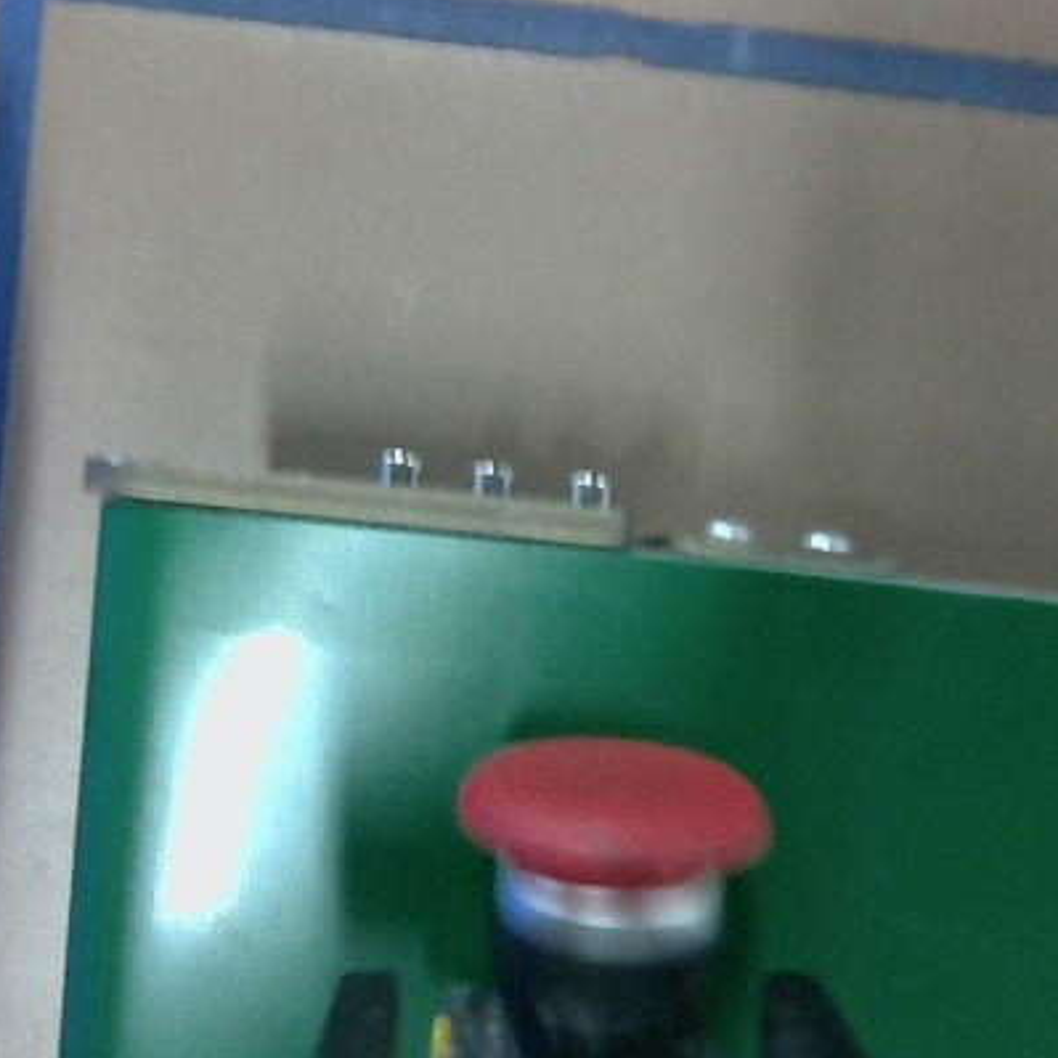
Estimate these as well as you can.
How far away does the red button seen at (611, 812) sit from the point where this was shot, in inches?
6.3
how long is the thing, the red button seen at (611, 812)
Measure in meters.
0.043
